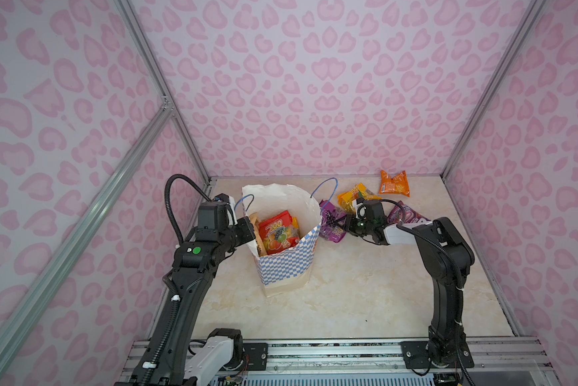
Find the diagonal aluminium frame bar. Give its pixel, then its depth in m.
(61, 254), 0.535 m
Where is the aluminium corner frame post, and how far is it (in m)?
(139, 33), 0.757 m
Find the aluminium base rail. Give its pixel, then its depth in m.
(292, 358), 0.756 m
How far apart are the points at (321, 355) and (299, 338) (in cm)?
8.3
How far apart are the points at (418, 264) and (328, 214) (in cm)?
38.6
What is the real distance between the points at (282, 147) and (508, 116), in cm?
86.5
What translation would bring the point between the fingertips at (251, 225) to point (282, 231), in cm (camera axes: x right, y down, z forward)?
8.5, 3.0, 9.3
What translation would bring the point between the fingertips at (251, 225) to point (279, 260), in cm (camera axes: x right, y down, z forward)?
9.0, 9.4, -4.0
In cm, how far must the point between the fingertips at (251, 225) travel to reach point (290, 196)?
18.1
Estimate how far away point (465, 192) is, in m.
1.134
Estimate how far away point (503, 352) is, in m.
0.767
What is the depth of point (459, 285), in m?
0.584
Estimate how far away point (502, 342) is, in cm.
78.3
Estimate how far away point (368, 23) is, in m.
0.789
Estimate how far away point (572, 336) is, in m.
0.678
